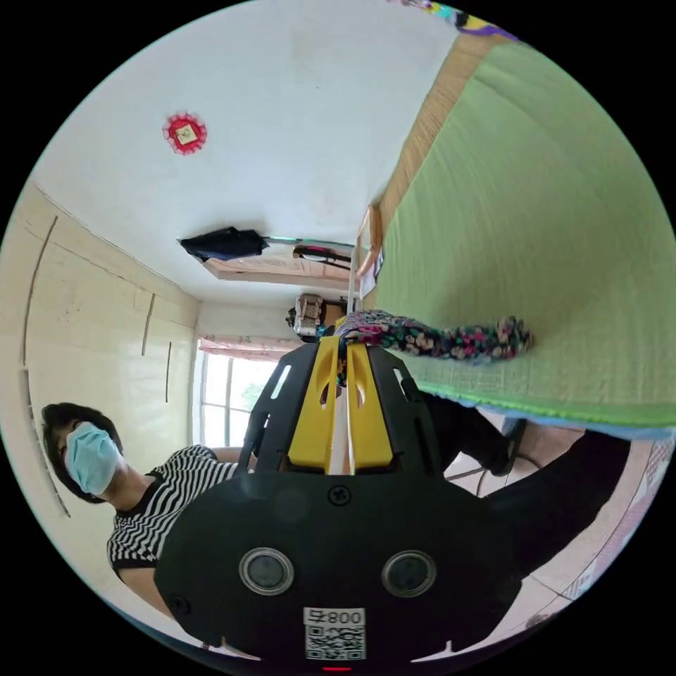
Which is nearest the camera out of the spot at pixel <346, 226> and the spot at pixel <176, 399>? Use a full sentence. -> For the spot at pixel <346, 226> versus the spot at pixel <176, 399>, closer to the camera is the spot at pixel <346, 226>.
For the spot at pixel <278, 350> and the spot at pixel <397, 224>, which is farther from the camera? Use a full sentence. -> When the spot at pixel <278, 350> and the spot at pixel <397, 224> are compared by camera distance, the farther is the spot at pixel <278, 350>.
Which has the larger distance to the camera, the spot at pixel <351, 248> or the spot at pixel <448, 255>? Use a full sentence. -> Of the spot at pixel <351, 248> and the spot at pixel <448, 255>, the one with the larger depth is the spot at pixel <351, 248>.
